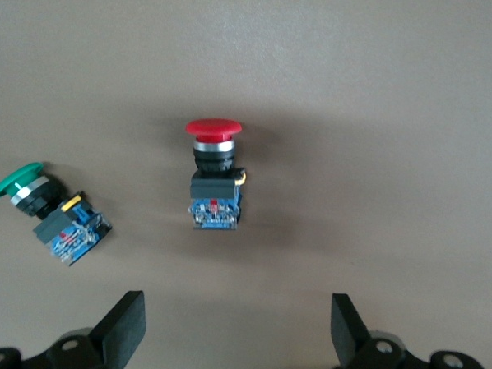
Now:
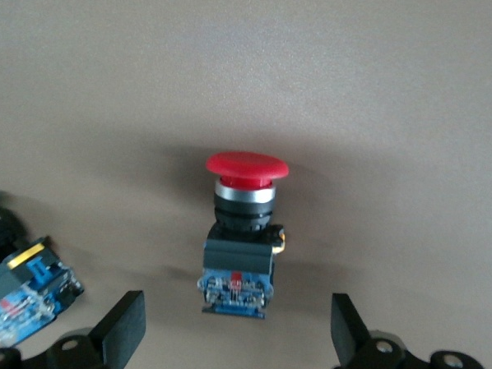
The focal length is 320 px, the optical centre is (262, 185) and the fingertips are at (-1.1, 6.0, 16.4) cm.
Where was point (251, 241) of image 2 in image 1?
[221, 178]
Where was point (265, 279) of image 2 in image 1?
[233, 202]
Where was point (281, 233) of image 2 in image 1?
[243, 172]
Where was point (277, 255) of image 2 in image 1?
[241, 186]
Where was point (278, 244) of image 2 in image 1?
[239, 178]
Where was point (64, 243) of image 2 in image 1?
[94, 195]
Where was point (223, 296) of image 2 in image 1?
[206, 216]
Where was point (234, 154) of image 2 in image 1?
[204, 120]
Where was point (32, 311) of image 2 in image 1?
[81, 239]
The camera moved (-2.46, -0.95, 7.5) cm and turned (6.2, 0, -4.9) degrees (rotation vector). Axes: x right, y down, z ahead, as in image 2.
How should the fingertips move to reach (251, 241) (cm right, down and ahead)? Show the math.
In image 1: (221, 178)
Lens distortion: small
With the camera's turn undone = (221, 178) rotated by (-6.2, 0, 4.9) degrees = (220, 209)
Parallax in y = 209 - 241 = -32 px
Pixels from centre = 209 - 185 = 24 px
Depth = (focal length * move down - pixels from centre * move ahead) / parallax = (320 * (-0.95) - 24 * 7.5) / (-32) = (-304 - 180) / (-32) = -484 / (-32) = 15.1 cm
Right of the camera = (x - centre x) * depth / focal length = (251 - 262) * 15.1 / 320 = -0.5 cm
Down from the camera = (y - centre y) * depth / focal length = (241 - 185) * 15.1 / 320 = 2.6 cm
From the fingertips = (right, down, depth) - fingertips = (-0.5, 2.6, 15.1) - (-1.1, 6.0, 16.4) = (0.6, -3.4, -1.3) cm
Between the fingers? no
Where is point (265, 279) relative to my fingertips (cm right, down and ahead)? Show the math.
In image 1: (233, 202)
Lens distortion: small
With the camera's turn undone = (233, 202) rotated by (-6.2, 0, 4.9) degrees = (230, 234)
Parallax in y = 234 - 279 = -45 px
Pixels from centre = 234 - 185 = 49 px
Depth = (focal length * move down - pixels from centre * move ahead) / parallax = (320 * (-0.95) - 49 * 7.5) / (-45) = (-304 - 367.5) / (-45) = -671.5 / (-45) = 14.9 cm
Right of the camera = (x - centre x) * depth / focal length = (265 - 262) * 14.9 / 320 = 0.1 cm
Down from the camera = (y - centre y) * depth / focal length = (279 - 185) * 14.9 / 320 = 4.4 cm
From the fingertips = (right, down, depth) - fingertips = (0.1, 4.4, 14.9) - (-1.1, 6.0, 16.4) = (1.2, -1.6, -1.5) cm
Between the fingers? maybe
